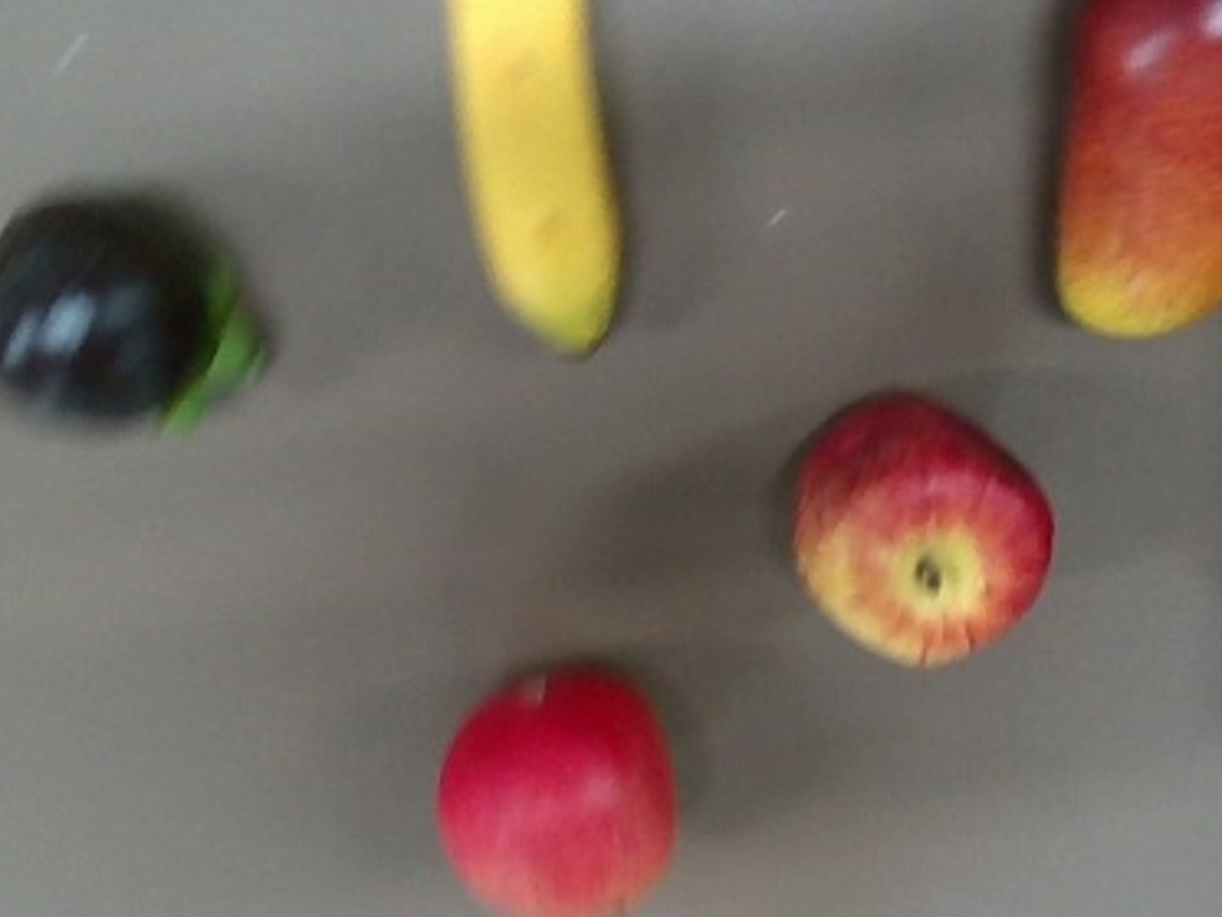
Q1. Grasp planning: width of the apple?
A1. ~77 millimetres

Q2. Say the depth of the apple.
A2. ~340 millimetres

